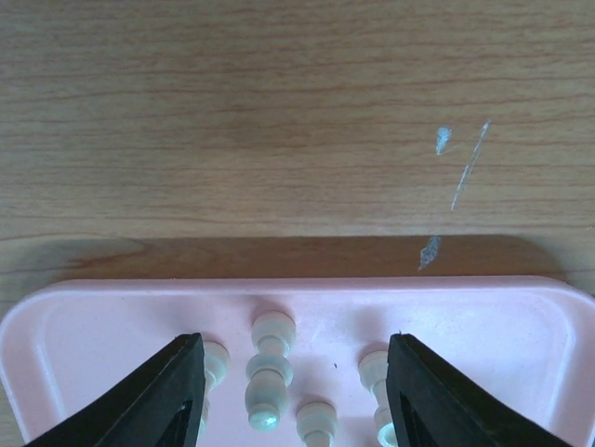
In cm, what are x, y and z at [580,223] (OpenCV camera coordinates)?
(9.7, -0.1, 12.2)

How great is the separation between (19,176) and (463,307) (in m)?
0.16

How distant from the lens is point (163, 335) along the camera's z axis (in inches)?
5.47

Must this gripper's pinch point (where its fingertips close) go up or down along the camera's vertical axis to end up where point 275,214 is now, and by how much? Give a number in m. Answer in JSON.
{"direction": "up", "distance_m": 0.038}

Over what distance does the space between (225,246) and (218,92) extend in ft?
0.17

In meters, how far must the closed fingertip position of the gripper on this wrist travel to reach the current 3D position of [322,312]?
0.04

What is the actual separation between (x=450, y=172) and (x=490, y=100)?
24mm

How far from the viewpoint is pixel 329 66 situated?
0.11 metres

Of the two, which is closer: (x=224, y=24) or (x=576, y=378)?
(x=224, y=24)

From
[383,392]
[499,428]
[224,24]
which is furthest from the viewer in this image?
[383,392]

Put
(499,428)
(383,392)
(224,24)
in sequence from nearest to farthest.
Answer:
(499,428) → (224,24) → (383,392)

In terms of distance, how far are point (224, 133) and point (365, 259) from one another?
0.06 meters

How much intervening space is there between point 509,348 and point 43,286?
0.586 feet

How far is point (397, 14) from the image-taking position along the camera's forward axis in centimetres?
10.2

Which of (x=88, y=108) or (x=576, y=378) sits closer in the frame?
(x=88, y=108)

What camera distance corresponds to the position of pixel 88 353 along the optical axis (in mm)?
143

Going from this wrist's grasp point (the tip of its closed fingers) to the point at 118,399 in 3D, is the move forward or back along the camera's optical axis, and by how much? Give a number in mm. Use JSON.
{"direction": "back", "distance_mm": 35}

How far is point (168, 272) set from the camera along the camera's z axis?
0.435 ft

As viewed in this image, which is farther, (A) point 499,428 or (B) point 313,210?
(B) point 313,210

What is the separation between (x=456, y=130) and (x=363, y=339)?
0.264 feet

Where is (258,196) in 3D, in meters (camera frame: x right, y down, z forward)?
(-0.012, -0.010, 0.122)

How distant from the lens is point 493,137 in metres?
0.11

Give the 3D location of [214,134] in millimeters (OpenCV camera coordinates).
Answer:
(-25, -29, 115)

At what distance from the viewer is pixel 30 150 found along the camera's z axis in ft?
0.39

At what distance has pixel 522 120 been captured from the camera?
111 millimetres

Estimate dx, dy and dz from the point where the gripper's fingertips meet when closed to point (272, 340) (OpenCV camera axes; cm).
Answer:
(-0.8, 0.6, 3.3)

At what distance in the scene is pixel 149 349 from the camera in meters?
0.14
